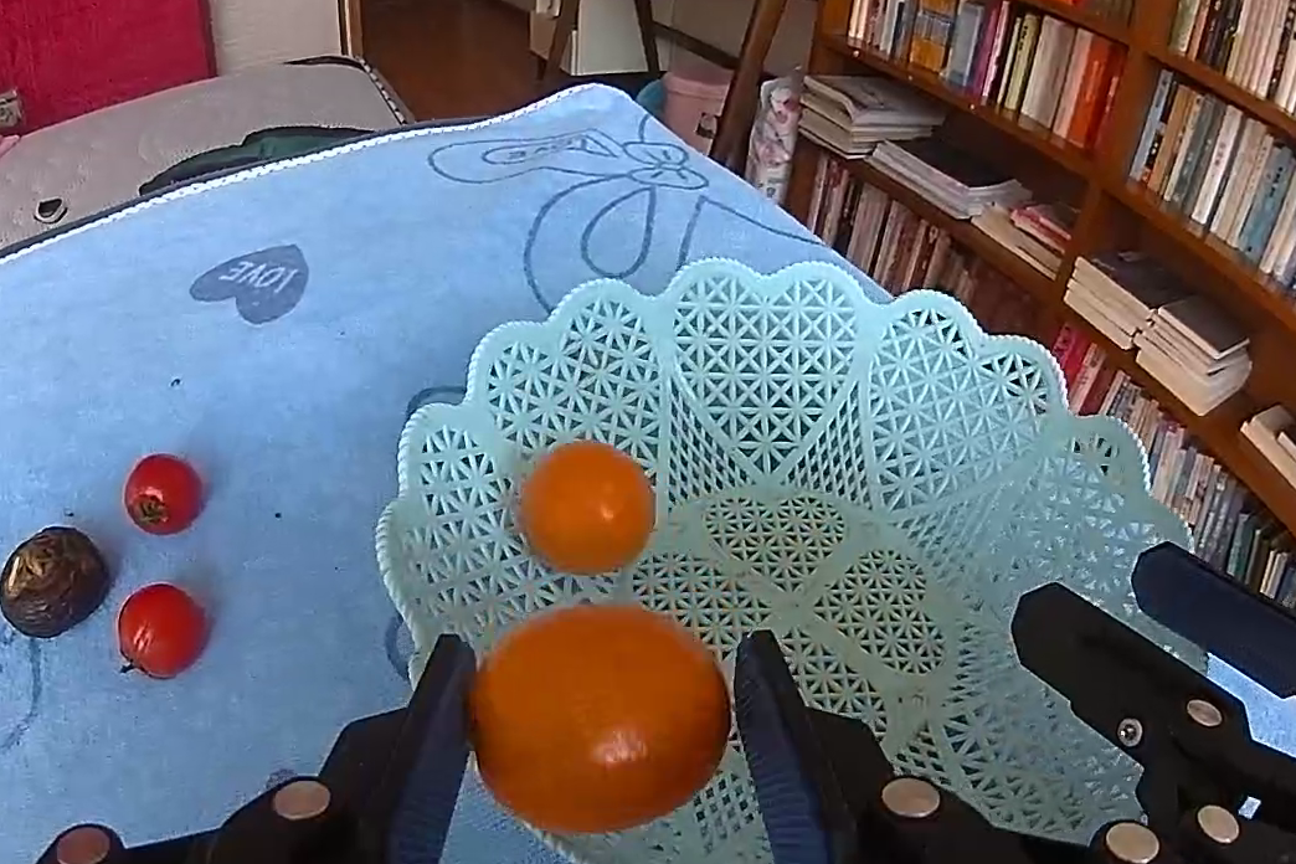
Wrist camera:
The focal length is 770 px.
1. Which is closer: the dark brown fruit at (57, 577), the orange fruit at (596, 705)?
The orange fruit.
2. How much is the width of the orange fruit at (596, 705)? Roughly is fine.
4 cm.
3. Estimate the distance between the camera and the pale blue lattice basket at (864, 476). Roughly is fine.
25 cm.
